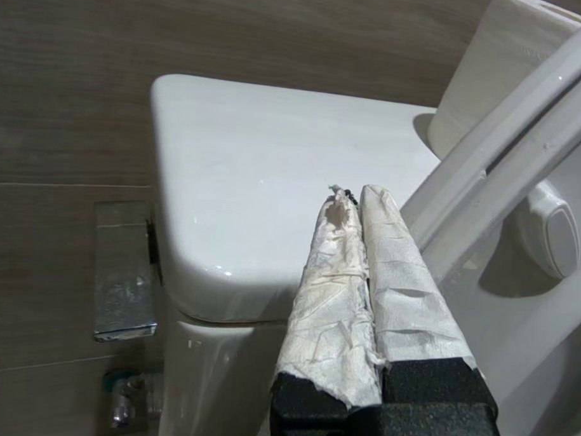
Q1. Quick check: how far is the spot at pixel (574,281) from the cistern at (267,181)?
A) 3.3 inches
B) 5.2 inches
C) 8.2 inches
A1. B)

Q2. So how far away from us is the spot at pixel (57,178) in this picture?
A) 16.0 inches
B) 8.7 inches
C) 4.7 inches
A2. A)

Q3. For the log: distance between the spot at pixel (233,193) and the spot at pixel (374,70)?
A) 22.9 inches
B) 11.4 inches
C) 5.7 inches
A3. B)

